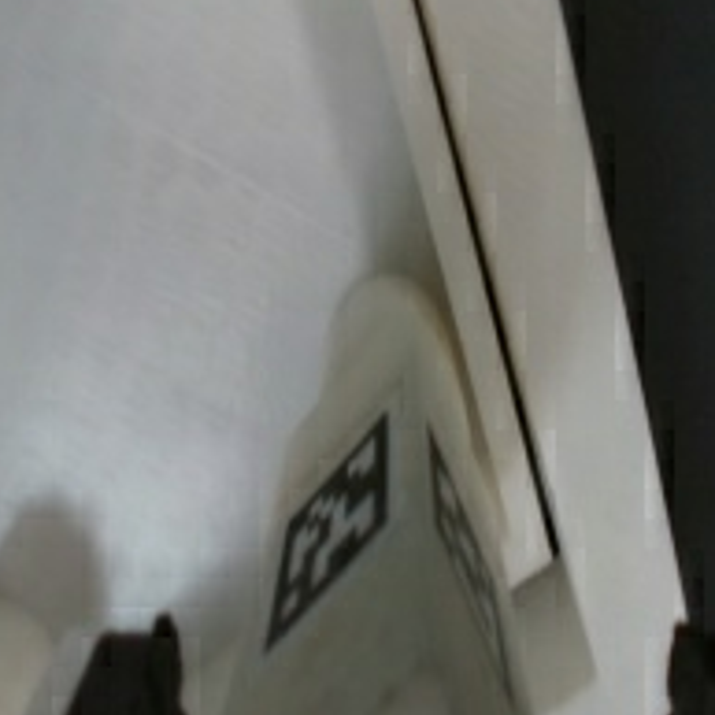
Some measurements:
Looking from the camera, how much further away is the spot at (112, 572) than the spot at (553, 513)? No need to be exact.
Answer:
1 inch.
How far is the spot at (238, 424) from where the picture was taken? No need to be exact.
Answer:
6 inches.
Can you tell how far the spot at (142, 313) is from the camera? No need to be exact.
Answer:
6 inches.
Does the spot at (357, 175) sit beyond the 8 inches mark from the camera?
Answer:
No.
Is the distance from the camera to the spot at (405, 602) greater than the distance to the spot at (539, 298)?
Answer:
No.
